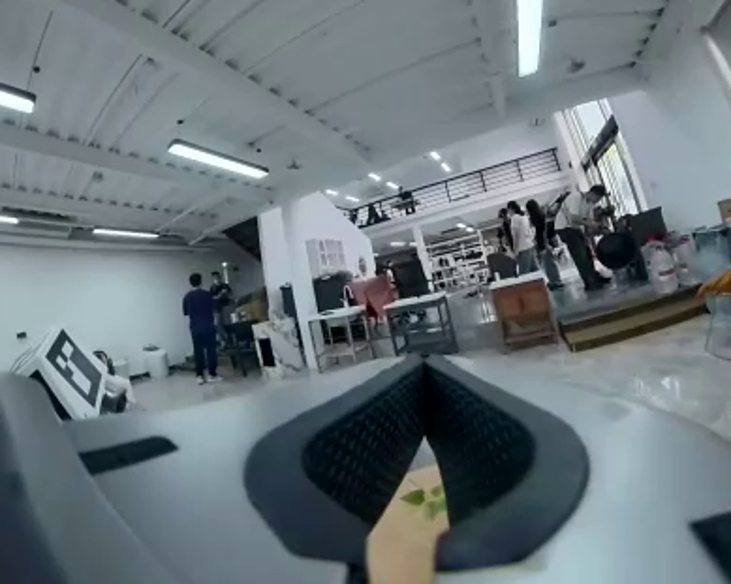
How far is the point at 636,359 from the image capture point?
1.733m

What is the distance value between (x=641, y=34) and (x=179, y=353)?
9424 millimetres

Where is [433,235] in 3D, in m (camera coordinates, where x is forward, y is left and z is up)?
(6.960, -1.710, 1.409)

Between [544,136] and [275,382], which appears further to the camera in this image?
[544,136]

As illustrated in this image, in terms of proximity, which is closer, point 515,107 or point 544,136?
point 515,107

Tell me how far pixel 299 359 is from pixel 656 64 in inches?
259.33

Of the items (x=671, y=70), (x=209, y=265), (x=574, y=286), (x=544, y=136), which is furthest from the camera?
(x=209, y=265)

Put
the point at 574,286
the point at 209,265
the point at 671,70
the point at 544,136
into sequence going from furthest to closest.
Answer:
the point at 209,265
the point at 544,136
the point at 574,286
the point at 671,70

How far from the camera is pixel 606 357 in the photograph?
79.15 inches

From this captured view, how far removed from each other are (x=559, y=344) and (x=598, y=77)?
339.9 cm

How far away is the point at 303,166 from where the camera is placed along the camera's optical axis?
4091 mm

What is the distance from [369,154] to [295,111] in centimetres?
155.7

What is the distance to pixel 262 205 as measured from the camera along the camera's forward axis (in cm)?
500.3

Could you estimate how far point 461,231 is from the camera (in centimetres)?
663.0

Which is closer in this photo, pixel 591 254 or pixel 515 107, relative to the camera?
pixel 515 107

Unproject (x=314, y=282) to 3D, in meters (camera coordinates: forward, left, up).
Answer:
(4.881, 0.857, 0.145)

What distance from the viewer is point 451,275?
22.454ft

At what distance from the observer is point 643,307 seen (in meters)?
2.210

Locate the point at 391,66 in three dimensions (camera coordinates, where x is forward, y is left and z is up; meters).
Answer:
(2.043, -0.161, 2.030)

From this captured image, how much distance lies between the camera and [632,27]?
1.167 meters

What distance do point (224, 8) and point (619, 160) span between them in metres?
6.683

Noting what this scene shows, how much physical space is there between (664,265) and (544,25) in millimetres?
2930

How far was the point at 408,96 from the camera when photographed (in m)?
2.563
